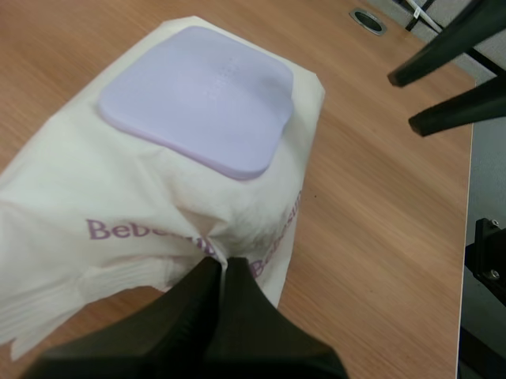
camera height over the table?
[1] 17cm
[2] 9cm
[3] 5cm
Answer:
[1] 17cm
